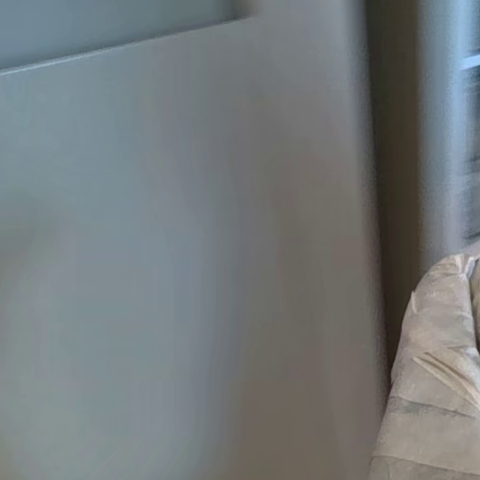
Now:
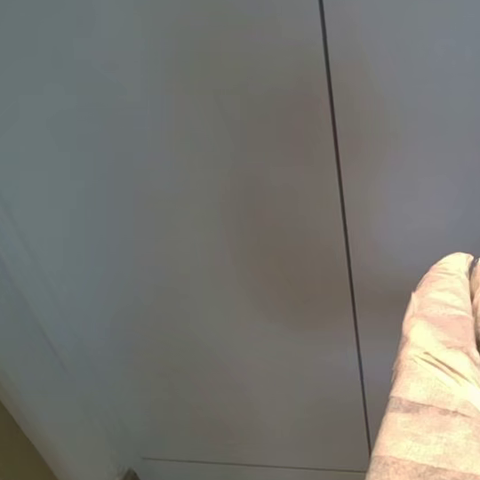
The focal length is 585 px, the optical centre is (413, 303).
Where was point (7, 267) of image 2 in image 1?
out of view
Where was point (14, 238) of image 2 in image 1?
out of view
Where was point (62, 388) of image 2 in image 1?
out of view
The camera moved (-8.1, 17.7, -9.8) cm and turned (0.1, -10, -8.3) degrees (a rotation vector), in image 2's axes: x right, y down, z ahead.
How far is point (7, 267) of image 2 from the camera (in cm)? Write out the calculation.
Match in image 1: out of view, so can't triangulate
Depth: about 82.3 cm
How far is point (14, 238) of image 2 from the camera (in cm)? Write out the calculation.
Match in image 1: out of view, so can't triangulate
Depth: about 79.1 cm
